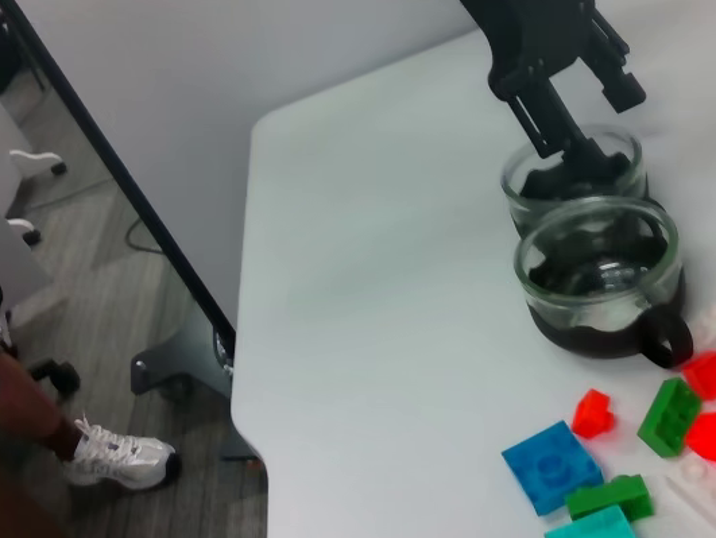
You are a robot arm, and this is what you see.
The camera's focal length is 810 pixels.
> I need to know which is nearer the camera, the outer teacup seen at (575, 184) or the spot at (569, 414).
spot at (569, 414)
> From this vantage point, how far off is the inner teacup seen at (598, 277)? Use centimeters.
40.0
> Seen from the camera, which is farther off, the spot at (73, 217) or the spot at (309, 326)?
spot at (73, 217)
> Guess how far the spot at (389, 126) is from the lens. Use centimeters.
65.5
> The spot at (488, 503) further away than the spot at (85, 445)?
no
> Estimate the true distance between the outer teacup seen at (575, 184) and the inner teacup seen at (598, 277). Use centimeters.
7.2
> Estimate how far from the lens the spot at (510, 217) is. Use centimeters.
50.4
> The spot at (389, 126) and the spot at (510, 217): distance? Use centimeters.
18.6
